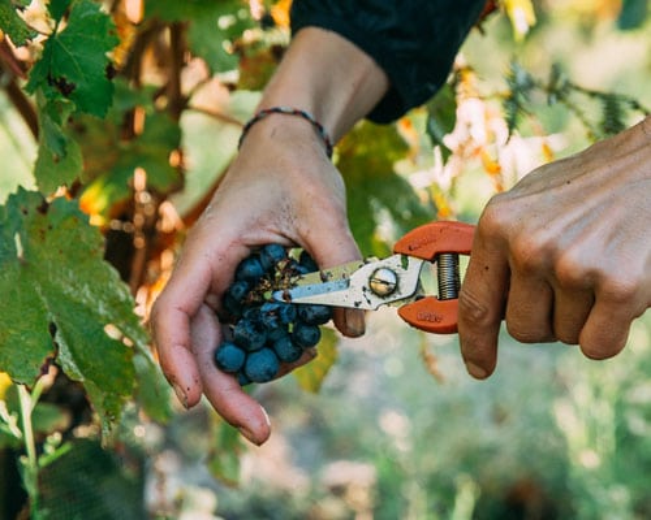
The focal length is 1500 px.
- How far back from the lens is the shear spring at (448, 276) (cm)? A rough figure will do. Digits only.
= 86
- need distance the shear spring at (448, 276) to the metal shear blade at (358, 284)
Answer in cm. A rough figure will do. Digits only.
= 5
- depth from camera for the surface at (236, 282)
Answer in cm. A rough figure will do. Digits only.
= 89
